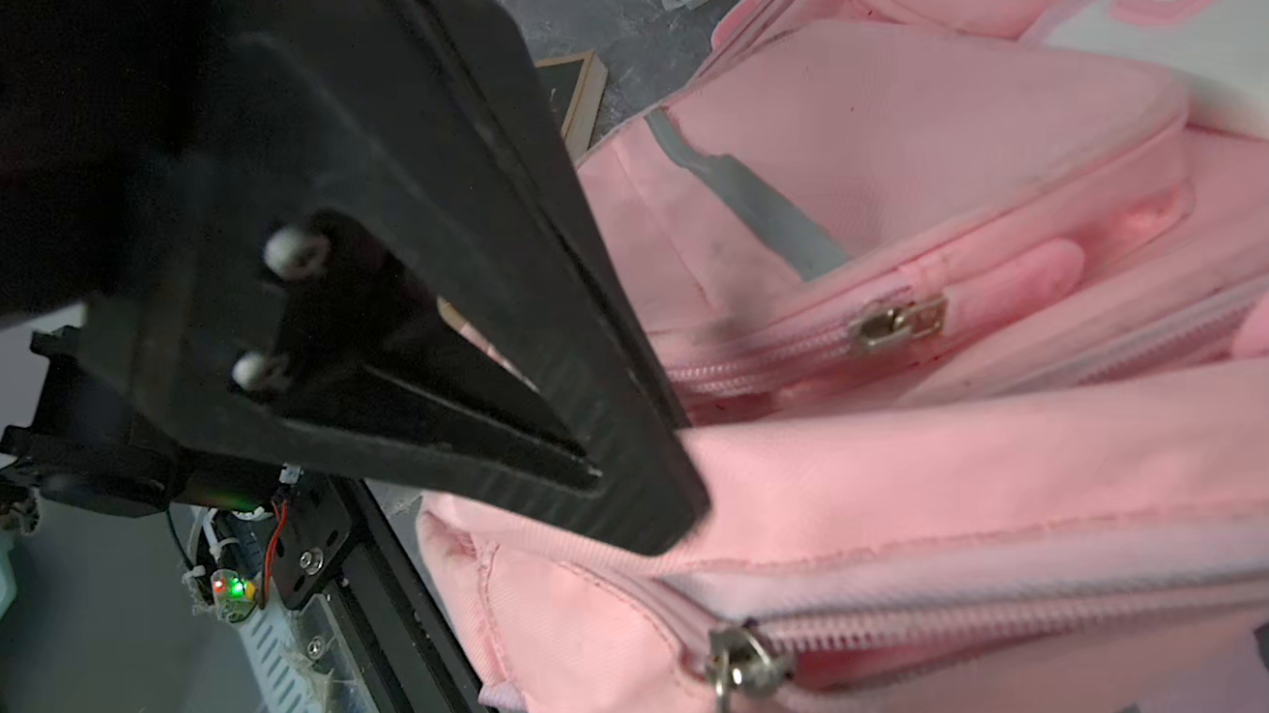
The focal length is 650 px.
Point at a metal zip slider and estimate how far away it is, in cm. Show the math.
Pixel: (888, 327)
Edges: (850, 333), (945, 318)
Size in the image = √((945 − 850)² + (333 − 318)²) = 96 px
True size ≈ 1.8 cm
Depth = focal length × true size ÷ size in the image = 650 × 1.8 ÷ 96 = 12.2 cm
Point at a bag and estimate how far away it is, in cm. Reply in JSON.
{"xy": [1243, 376], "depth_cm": 7.9}
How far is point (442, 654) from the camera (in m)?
0.360
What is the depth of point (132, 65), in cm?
6.0
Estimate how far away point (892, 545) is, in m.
0.087
